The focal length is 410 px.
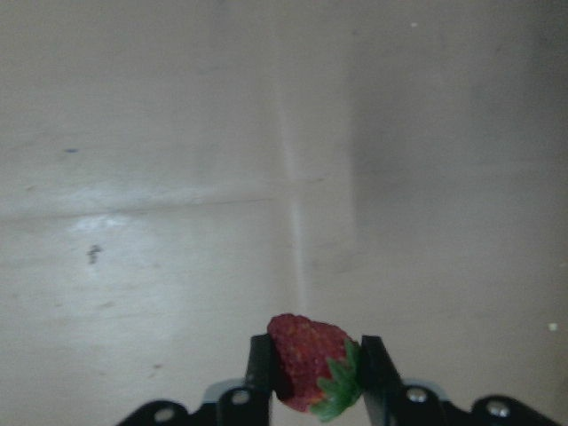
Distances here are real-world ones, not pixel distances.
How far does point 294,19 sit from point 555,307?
233mm

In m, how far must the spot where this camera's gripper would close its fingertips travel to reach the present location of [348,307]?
0.100

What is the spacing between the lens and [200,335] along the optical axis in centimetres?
26.0

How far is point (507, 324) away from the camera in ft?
0.853

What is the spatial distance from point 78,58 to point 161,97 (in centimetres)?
4.7

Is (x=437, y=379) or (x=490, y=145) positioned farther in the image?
(x=437, y=379)

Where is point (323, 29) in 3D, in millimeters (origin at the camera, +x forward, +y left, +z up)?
(218, -20, 97)

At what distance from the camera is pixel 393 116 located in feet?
0.750

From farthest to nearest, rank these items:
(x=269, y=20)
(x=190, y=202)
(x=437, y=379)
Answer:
(x=437, y=379)
(x=190, y=202)
(x=269, y=20)

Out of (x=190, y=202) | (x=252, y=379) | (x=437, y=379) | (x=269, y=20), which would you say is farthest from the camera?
(x=437, y=379)

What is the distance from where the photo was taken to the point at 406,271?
9.86 inches

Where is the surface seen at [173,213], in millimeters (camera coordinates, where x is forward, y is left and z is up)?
(241, 66, 0)

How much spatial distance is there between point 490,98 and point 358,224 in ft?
0.328

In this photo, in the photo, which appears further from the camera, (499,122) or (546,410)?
(546,410)

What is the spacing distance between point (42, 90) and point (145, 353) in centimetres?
16.7

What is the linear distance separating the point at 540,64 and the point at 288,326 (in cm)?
19.7

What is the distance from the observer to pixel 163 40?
218 mm

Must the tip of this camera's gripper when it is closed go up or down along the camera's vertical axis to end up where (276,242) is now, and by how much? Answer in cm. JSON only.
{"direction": "up", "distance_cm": 4.0}

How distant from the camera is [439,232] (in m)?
0.245

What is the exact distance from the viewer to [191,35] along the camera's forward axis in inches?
8.57

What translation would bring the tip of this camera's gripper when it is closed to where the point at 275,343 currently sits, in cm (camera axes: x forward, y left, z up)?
(-1.1, 1.5, 1.1)

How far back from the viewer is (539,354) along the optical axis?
0.870 feet

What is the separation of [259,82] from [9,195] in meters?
0.158

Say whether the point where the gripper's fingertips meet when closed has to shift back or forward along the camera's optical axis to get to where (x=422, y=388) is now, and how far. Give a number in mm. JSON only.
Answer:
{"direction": "back", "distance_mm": 46}

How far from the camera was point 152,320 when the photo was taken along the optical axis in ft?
0.844

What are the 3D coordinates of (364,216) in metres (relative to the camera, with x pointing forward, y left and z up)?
(0.242, -0.046, -0.002)

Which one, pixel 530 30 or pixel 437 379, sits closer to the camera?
pixel 530 30
